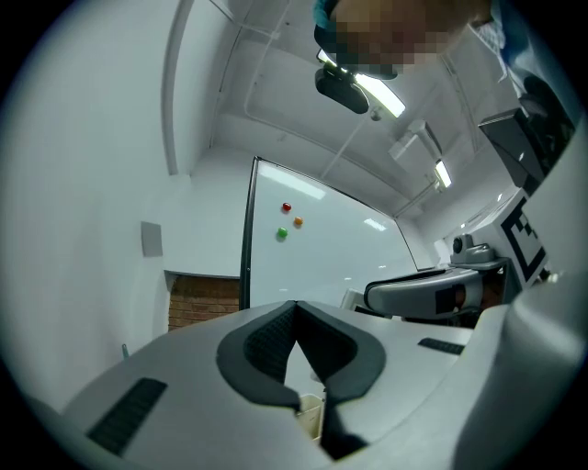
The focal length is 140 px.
The distance separating the surface at (306, 200) and the surface at (367, 277) is roughly 37 centimetres.
The distance separating the surface at (197, 300) and the surface at (329, 159) is roughly 235 centimetres.
The distance separating the surface at (262, 174) and the surface at (361, 185) is roughly 255 centimetres.
